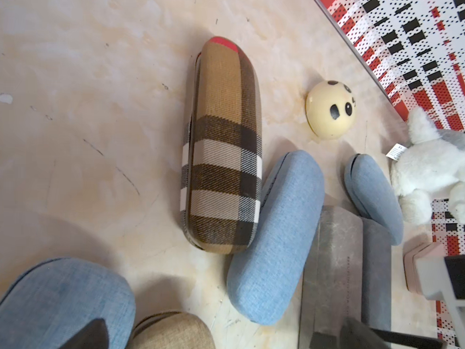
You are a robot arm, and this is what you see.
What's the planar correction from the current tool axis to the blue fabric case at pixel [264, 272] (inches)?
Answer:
right: 1.3; down: 1.8
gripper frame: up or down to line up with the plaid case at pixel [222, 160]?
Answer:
up
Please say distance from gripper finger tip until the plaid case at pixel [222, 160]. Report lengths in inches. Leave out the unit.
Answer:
4.0
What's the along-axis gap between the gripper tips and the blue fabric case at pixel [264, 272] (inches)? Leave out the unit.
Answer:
3.0
